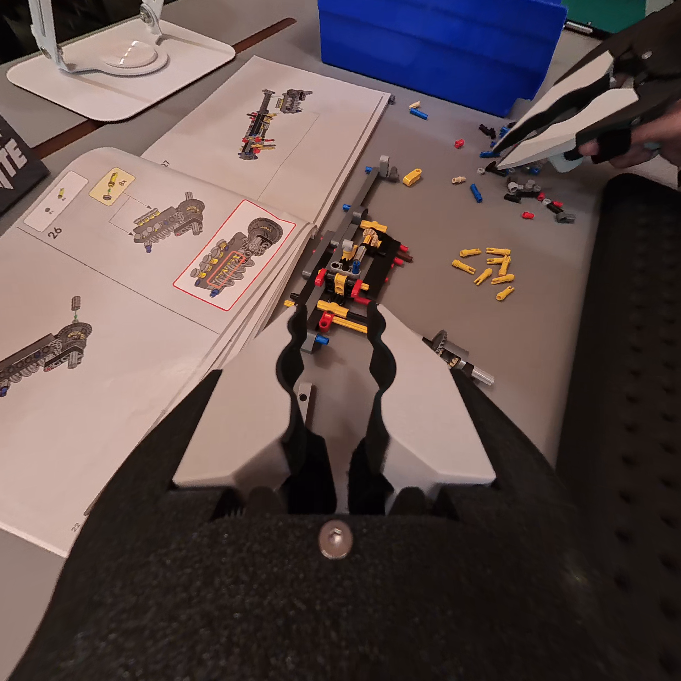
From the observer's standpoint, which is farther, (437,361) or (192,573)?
(437,361)

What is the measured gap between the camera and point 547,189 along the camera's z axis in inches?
12.46

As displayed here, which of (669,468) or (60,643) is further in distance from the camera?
(669,468)

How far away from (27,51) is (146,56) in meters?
2.002

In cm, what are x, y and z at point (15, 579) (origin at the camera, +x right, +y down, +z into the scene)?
(-16.0, 11.7, 14.0)

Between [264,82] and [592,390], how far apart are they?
0.476 m

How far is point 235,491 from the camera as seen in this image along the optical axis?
62mm

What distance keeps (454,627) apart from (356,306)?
0.200m

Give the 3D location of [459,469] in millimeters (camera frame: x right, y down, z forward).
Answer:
(27, 29, 65)

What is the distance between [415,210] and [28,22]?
8.653 ft

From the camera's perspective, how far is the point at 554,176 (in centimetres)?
32.9

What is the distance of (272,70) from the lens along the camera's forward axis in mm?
375

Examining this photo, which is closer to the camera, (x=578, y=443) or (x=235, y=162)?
(x=578, y=443)

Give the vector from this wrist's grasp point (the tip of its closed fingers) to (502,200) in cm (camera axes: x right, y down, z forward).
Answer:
(17.1, -13.4, 15.0)

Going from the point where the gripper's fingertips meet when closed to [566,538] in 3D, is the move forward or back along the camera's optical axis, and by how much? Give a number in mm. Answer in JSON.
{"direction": "back", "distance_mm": 99}

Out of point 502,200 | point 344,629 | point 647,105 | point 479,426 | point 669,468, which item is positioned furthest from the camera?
point 502,200

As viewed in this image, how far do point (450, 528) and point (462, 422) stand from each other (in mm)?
31

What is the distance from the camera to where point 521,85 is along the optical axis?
13.40 inches

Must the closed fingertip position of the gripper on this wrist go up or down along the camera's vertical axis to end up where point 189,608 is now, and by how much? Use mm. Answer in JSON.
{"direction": "down", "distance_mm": 54}

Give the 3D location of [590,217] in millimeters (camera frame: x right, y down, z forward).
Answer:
(264, -130, 302)

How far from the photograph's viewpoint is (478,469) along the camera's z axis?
0.065 meters

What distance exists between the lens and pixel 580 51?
1.641ft

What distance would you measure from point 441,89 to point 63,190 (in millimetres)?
435

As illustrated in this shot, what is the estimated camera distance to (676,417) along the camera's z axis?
186 mm

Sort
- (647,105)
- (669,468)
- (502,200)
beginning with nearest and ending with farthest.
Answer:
(669,468) → (647,105) → (502,200)

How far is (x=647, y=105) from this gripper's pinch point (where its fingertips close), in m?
0.300

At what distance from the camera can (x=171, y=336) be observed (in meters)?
0.199
